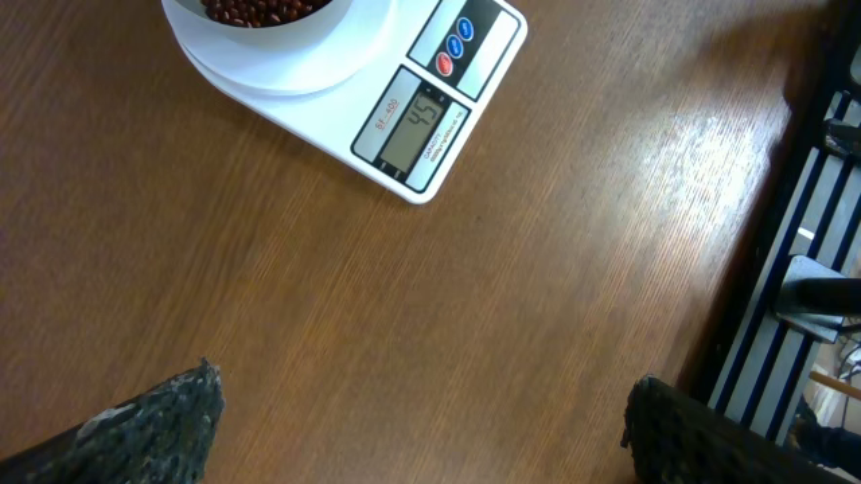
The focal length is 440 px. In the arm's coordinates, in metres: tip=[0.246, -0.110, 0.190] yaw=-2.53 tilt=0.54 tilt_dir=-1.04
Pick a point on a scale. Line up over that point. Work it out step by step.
Scale: at (378, 86)
Where the gripper would land: (414, 317)
Error right in the image ≈ -0.025 m
Error up in the image ≈ 0.149 m
Image right, in the arm's axes = (cos(yaw), sin(yaw)) = (cos(-2.53), sin(-2.53)) = (-0.819, -0.574)
Image up, in the arm's axes = (-sin(yaw), cos(yaw)) = (0.574, -0.819)
Move = error right × image right + error up × image up = -0.025 × (-0.819, -0.574) + 0.149 × (0.574, -0.819) = (0.106, -0.108) m
New position = tip + move = (0.246, -0.110) + (0.106, -0.108) = (0.352, -0.218) m
Distance to move = √(0.106² + (-0.108)²) = 0.151 m
Lined up already (within 0.02 m)? 0.151 ≥ 0.02, so no
